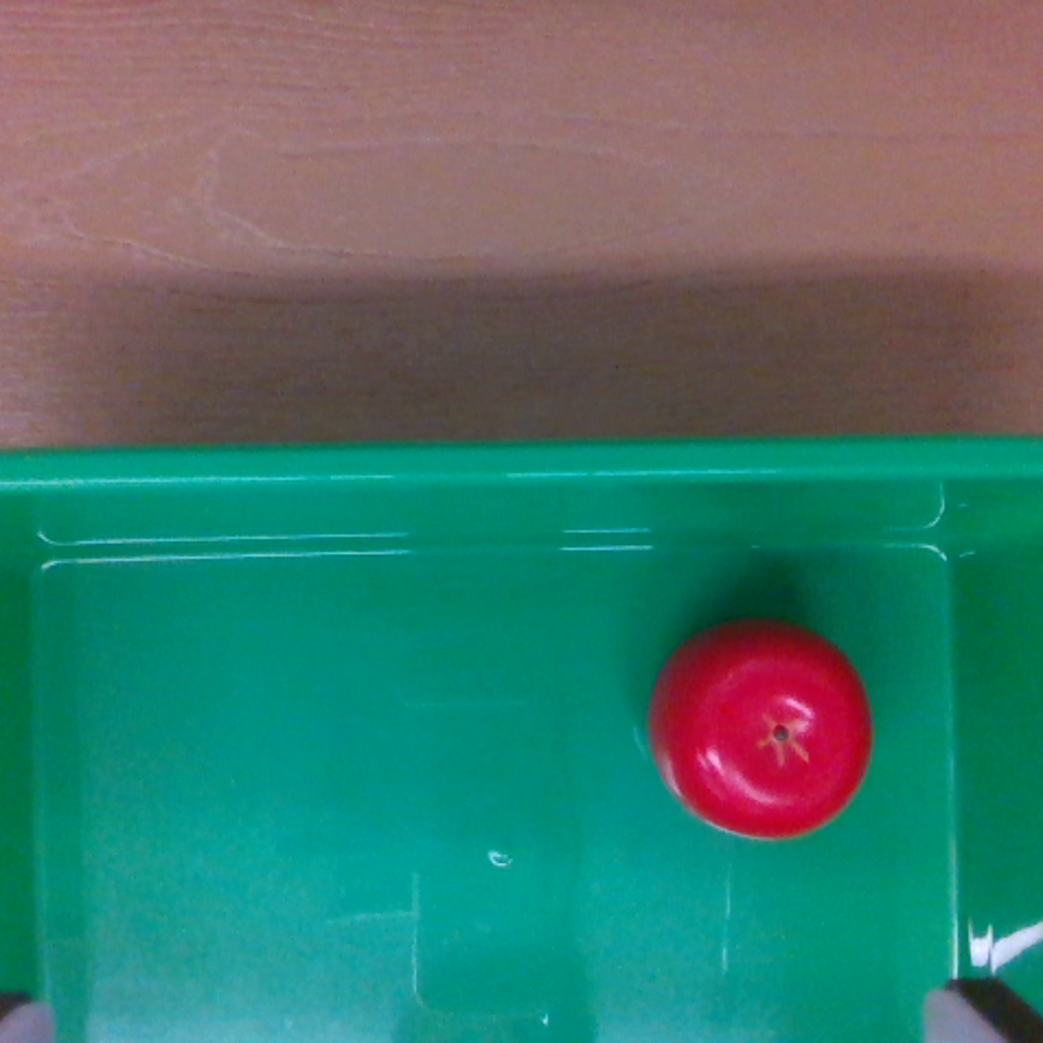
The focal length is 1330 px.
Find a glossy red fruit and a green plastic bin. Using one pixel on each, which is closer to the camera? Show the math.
Glossy red fruit: pixel (759, 730), depth ≈ 43.7 cm
Green plastic bin: pixel (445, 463), depth ≈ 37.6 cm
Compare the depths: 37.6 < 43.7
Closer to the camera: green plastic bin
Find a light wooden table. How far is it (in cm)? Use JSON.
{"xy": [489, 189], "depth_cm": 50.4}
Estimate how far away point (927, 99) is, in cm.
50.8
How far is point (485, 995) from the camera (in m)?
0.504
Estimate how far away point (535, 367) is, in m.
0.506
